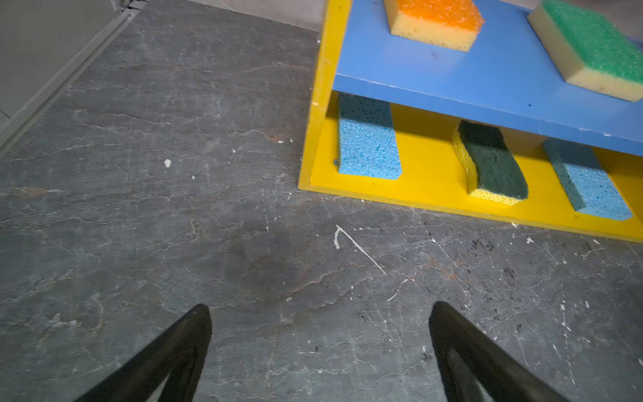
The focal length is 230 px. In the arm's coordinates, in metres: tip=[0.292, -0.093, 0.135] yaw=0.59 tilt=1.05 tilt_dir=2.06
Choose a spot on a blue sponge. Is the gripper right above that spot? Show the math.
Blue sponge: at (369, 155)
Spot straight below the gripper: (296, 334)
Offset right in the image ≈ 0.076 m
Offset up in the image ≈ 0.174 m
Image right, in the arm's axes = (cos(yaw), sin(yaw)) = (cos(0.59), sin(0.59)) = (0.831, 0.556)
Image up, in the arm's axes = (-sin(yaw), cos(yaw)) = (-0.556, 0.831)
Move = offset right · image right + offset up · image up = 0.076 · (0.831, 0.556) + 0.174 · (-0.556, 0.831) = (-0.034, 0.187) m
New position = tip + move = (0.292, -0.093) + (-0.034, 0.187) = (0.258, 0.094) m
Distance to move = √((-0.034)² + 0.187²) = 0.190 m
Lined up (within 0.02 m)? 0.190 ≥ 0.02, so no
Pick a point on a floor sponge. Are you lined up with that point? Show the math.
Floor sponge: at (496, 180)
Spot straight below the gripper: (296, 334)
Offset right in the image ≈ 0.239 m
Offset up in the image ≈ 0.154 m
Image right, in the arm's axes = (cos(yaw), sin(yaw)) = (cos(0.59), sin(0.59)) = (0.831, 0.556)
Image up, in the arm's axes = (-sin(yaw), cos(yaw)) = (-0.556, 0.831)
Move = offset right · image right + offset up · image up = 0.239 · (0.831, 0.556) + 0.154 · (-0.556, 0.831) = (0.113, 0.261) m
New position = tip + move = (0.292, -0.093) + (0.113, 0.261) = (0.405, 0.168) m
Distance to move = √(0.113² + 0.261²) = 0.284 m
Lined up (within 0.02 m)? 0.284 ≥ 0.02, so no
